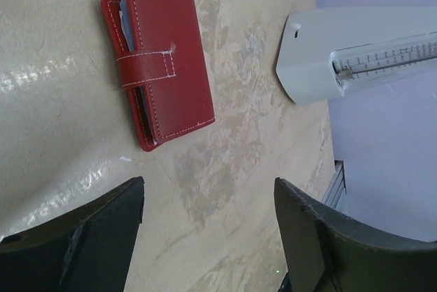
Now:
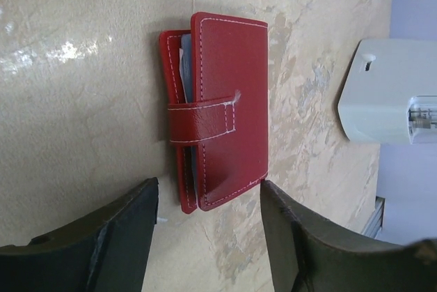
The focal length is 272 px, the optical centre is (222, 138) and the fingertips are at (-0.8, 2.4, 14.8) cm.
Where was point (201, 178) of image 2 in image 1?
[152, 115]
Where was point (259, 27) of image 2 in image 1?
out of view
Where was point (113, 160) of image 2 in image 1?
[76, 103]
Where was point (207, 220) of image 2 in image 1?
[168, 164]
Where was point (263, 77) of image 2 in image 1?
[195, 35]
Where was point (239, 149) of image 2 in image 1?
[183, 93]
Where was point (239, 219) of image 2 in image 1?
[198, 166]
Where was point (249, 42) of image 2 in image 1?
[177, 5]
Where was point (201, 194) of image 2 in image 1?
[155, 129]
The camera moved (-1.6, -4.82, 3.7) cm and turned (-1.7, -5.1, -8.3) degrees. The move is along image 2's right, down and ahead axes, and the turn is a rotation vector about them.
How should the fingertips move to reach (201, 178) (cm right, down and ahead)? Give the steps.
Match in image 1: (152, 115)
Lens distortion: small
Without the rotation = (152, 115) rotated by (1.7, 5.1, 8.3) degrees = (182, 99)
Disparity in y = 99 - 178 = -79 px
Pixels from centre = 99 - 138 = -39 px
Depth = (focal length * move down - pixels from centre * move ahead) / disparity = (272 * (-4.82) - (-39) * 3.7) / (-79) = (-1311.04 - (-144.3)) / (-79) = -1166.74 / (-79) = 14.8 cm
Right of the camera = (x - centre x) * depth / focal length = (201 - 222) * 14.8 / 272 = -1.1 cm
Down from the camera = (y - centre y) * depth / focal length = (178 - 138) * 14.8 / 272 = 2.2 cm
From the fingertips = (right, down, depth) - fingertips = (-1.1, 2.2, 14.8) - (-0.8, 2.4, 14.8) = (-0.3, -0.2, 0.0) cm
Between the fingers? yes
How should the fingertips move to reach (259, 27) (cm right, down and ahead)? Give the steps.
Match in image 1: out of view, so can't triangulate
Depth by eye: about 15.9 cm
Right of the camera = (x - centre x) * depth / focal length = (259 - 222) * 15.9 / 272 = 2.2 cm
Down from the camera = (y - centre y) * depth / focal length = (27 - 138) * 15.9 / 272 = -6.5 cm
From the fingertips = (right, down, depth) - fingertips = (2.2, -6.5, 15.9) - (-0.8, 2.4, 14.8) = (3.0, -8.9, 1.1) cm
Between the fingers? no
